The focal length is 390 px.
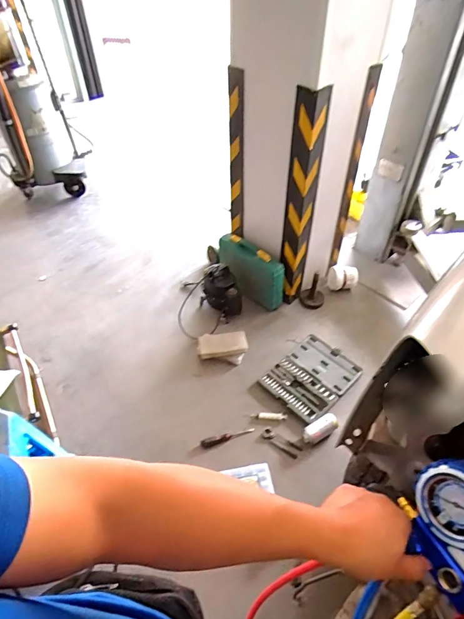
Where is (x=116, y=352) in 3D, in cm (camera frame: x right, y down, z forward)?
(-57.3, 21.6, 193.3)

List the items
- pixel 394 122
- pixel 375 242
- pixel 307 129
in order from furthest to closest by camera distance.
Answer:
pixel 375 242
pixel 394 122
pixel 307 129

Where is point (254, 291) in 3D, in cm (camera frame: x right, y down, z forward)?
(11.3, -8.8, 192.0)

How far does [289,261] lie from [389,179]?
28.72 inches

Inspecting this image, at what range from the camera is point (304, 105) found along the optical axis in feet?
4.636

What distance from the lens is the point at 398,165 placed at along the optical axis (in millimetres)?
1981

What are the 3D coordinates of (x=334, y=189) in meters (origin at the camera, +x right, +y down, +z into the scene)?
(0.472, -0.552, 1.784)

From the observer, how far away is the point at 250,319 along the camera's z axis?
6.565 ft

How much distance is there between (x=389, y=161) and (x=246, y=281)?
987 mm

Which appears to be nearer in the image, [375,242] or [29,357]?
[29,357]

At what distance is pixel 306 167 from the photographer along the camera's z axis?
1.552 m

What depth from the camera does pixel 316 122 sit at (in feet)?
4.722

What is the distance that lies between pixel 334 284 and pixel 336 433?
912 mm

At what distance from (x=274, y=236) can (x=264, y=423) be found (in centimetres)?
86.5

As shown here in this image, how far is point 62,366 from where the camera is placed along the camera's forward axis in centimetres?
186.6

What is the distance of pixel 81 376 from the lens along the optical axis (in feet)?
5.897

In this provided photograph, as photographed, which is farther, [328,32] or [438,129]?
[438,129]

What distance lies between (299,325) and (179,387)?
68.9 centimetres

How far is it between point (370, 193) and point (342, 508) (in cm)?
212.2

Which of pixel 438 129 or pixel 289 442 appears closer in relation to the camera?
pixel 289 442

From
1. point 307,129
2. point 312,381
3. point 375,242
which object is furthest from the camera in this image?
point 375,242

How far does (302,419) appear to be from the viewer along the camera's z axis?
5.181ft

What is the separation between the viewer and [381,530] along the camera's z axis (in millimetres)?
383
